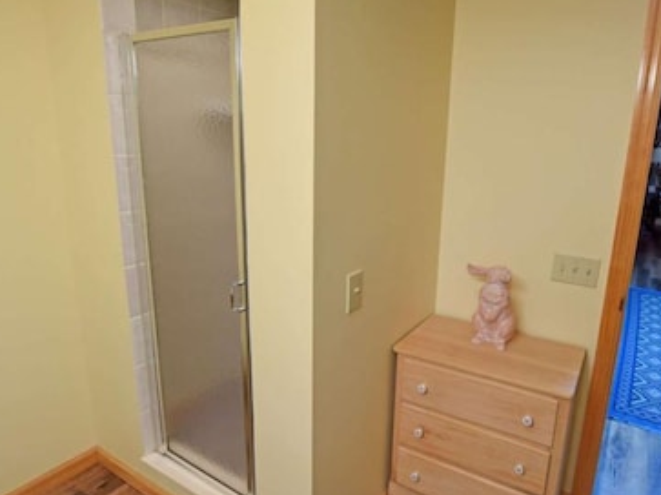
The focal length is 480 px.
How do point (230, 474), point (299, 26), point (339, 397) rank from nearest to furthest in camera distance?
1. point (299, 26)
2. point (339, 397)
3. point (230, 474)

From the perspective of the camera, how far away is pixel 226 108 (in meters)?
1.59

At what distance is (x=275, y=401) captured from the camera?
152 centimetres

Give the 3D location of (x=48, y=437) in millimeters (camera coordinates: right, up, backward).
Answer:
(-1201, -818, -2142)

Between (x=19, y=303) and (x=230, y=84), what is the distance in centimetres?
124

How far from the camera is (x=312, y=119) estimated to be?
1.25 m

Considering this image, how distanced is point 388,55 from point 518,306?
44.0 inches

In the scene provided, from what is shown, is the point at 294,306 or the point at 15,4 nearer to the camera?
the point at 294,306

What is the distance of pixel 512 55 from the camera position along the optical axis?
5.77 feet

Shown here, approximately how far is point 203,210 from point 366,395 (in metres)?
0.89

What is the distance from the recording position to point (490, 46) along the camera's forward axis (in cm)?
180

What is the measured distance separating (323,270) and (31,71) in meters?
1.42

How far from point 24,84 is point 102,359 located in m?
1.13

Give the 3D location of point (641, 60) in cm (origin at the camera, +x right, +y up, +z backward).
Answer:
(105, 63, -153)

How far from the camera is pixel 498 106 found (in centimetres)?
183

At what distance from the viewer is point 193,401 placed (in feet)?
6.48

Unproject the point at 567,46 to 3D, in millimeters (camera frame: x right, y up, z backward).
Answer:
(853, 721, -1652)

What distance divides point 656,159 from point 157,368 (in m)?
7.98

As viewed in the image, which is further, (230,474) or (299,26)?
(230,474)

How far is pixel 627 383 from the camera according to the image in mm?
2874

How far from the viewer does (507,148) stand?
183 cm

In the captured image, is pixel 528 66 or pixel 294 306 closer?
pixel 294 306

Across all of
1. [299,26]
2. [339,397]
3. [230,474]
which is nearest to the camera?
[299,26]
